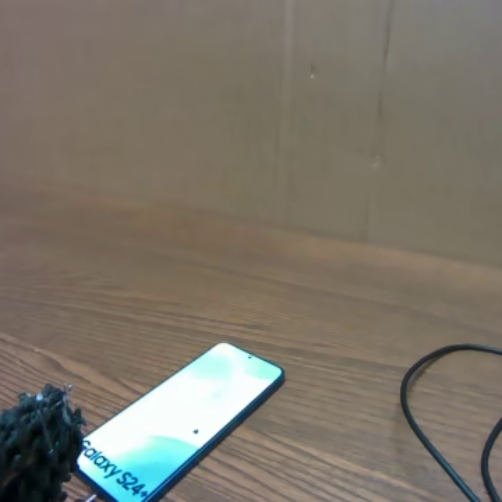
The left-right offset of the phone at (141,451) with respect to the end effector is 112 mm left.
In the pointing direction, the distance still to close between the jaws and the phone is 146 mm.
The gripper, to aim squarely at the phone, must move in the image down.
